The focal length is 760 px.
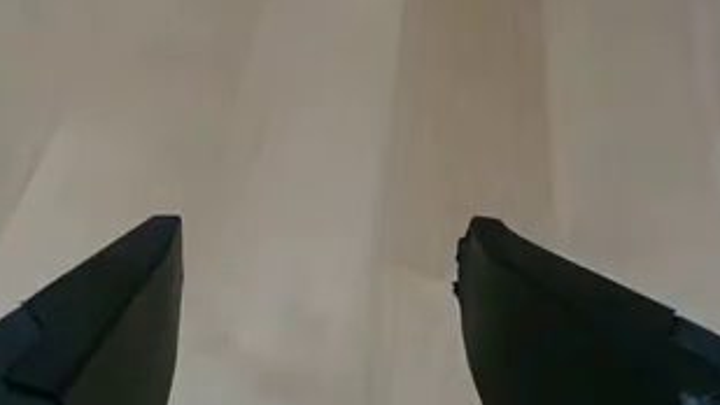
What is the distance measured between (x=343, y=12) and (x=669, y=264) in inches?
4.86

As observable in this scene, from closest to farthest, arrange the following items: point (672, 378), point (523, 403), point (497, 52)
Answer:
point (672, 378) < point (523, 403) < point (497, 52)

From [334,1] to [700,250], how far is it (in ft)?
0.435

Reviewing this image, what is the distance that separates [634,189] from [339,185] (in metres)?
0.085

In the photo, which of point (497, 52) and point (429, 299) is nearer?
point (429, 299)

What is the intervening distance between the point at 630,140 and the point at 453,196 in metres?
0.062

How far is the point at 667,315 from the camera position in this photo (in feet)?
0.264

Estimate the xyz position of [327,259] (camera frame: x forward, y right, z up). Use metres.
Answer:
(0.201, -0.009, -0.015)

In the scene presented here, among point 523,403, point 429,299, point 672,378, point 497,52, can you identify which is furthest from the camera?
point 497,52

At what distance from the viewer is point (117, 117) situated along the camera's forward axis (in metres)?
0.215

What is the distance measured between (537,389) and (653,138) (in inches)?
6.98

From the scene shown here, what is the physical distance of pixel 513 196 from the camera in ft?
0.731

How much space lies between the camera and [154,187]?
203 millimetres

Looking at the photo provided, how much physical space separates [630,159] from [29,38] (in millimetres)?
189

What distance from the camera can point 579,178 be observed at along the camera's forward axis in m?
0.231

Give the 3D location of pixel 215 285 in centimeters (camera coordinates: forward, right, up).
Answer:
(19.1, -3.7, -2.1)

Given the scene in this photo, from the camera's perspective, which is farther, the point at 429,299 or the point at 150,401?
the point at 429,299

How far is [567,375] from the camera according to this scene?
3.11 inches

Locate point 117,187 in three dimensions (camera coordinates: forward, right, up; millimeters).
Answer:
(201, -67, 4)

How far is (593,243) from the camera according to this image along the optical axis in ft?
0.717

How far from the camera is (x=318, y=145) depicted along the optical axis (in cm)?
22.1

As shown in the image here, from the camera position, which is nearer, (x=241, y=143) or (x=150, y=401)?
(x=150, y=401)

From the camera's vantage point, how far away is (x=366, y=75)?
240 millimetres
